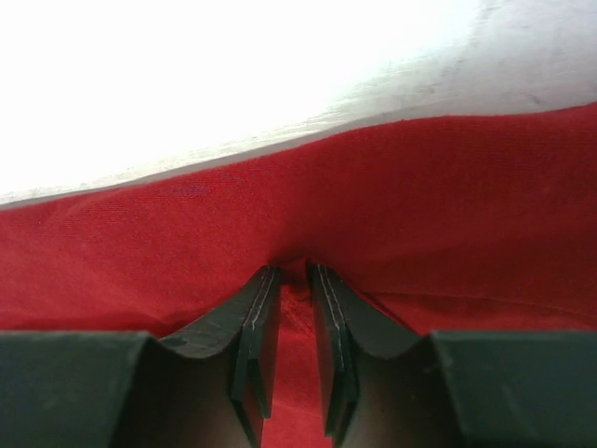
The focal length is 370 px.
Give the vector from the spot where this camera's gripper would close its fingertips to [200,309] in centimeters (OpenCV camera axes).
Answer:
(-4.3, 2.2, 2.4)

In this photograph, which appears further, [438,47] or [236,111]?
[236,111]

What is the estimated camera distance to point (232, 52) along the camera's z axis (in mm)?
111

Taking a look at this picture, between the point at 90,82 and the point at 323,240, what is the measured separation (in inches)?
3.97

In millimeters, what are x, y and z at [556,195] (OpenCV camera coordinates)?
(79, -8, 110)

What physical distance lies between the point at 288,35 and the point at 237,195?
0.188 ft

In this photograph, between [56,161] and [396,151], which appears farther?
[56,161]

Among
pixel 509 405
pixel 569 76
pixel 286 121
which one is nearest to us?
pixel 509 405

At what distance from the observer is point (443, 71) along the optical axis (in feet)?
0.326

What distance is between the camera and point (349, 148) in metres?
0.117

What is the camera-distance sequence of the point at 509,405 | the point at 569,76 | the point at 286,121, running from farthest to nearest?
the point at 286,121 > the point at 569,76 > the point at 509,405

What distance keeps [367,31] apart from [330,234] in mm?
67

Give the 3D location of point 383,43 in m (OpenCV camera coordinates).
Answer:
(0.024, -0.049, 0.099)

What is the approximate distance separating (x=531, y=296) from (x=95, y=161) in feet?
0.580

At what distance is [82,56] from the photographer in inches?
4.88

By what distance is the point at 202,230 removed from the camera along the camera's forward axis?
0.488 feet

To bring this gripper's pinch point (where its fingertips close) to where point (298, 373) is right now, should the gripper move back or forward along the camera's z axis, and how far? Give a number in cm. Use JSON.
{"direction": "forward", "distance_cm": 2.5}

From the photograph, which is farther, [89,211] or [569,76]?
[89,211]

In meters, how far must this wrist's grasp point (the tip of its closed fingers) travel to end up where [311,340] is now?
0.038

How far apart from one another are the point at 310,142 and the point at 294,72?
0.022 meters

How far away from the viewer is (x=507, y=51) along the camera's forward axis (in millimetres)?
93

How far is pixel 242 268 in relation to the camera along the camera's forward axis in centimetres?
15.5

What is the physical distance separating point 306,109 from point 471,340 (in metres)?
0.095

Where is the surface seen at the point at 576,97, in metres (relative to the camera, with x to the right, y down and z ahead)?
(0.073, -0.033, 0.095)

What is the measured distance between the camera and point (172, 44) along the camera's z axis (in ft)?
0.374

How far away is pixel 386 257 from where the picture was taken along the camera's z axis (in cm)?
13.5

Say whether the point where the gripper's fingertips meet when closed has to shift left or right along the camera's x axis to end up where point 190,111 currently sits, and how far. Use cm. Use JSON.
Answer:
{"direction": "left", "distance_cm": 3.3}
